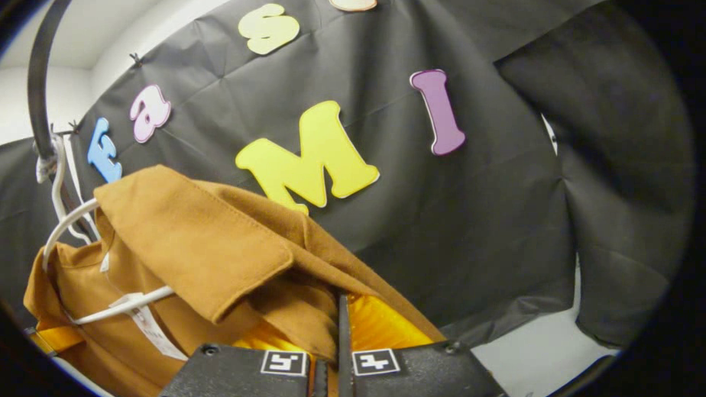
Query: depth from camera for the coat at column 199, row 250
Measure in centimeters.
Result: ~9.3 cm
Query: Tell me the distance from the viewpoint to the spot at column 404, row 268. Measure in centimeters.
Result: ~77.2 cm
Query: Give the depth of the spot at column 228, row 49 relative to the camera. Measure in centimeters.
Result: ~61.4 cm
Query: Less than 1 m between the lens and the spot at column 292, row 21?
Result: yes
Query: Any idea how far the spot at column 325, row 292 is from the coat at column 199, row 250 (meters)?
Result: ~0.070 m
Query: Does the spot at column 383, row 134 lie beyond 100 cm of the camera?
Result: no
